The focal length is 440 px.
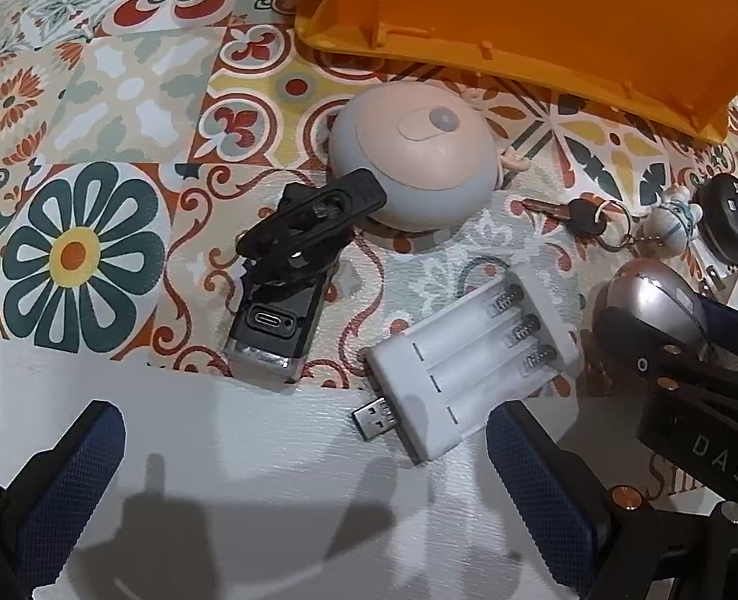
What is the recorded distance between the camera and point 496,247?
0.19 meters

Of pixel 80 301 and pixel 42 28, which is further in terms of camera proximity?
pixel 42 28

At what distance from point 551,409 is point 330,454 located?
0.09 m

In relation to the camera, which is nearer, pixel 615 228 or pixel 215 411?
pixel 215 411

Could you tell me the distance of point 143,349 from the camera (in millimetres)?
159

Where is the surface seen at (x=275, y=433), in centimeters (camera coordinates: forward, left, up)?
(15.7, 3.4, -5.0)

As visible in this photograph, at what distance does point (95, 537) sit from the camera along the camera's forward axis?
0.14m

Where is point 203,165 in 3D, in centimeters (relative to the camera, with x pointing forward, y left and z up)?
(18.2, 7.3, 6.1)

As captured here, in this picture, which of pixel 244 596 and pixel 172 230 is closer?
pixel 244 596

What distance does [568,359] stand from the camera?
0.16 metres

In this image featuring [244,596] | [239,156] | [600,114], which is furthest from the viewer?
[600,114]

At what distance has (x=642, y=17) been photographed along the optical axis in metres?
0.15

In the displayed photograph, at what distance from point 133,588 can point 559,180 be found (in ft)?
0.87

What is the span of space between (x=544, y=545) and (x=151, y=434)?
0.14 m

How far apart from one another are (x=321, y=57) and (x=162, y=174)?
0.340ft

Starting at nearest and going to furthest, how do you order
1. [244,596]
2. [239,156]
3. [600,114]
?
[244,596]
[239,156]
[600,114]

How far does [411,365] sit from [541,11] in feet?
0.58

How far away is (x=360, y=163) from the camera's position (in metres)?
0.16

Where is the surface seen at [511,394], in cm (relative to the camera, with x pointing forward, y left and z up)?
(16.5, -5.6, -3.7)

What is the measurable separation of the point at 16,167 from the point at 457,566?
28.5 cm

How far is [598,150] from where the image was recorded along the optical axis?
0.698 ft

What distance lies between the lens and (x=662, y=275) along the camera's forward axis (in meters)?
0.16

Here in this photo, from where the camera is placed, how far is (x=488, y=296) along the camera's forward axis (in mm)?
171
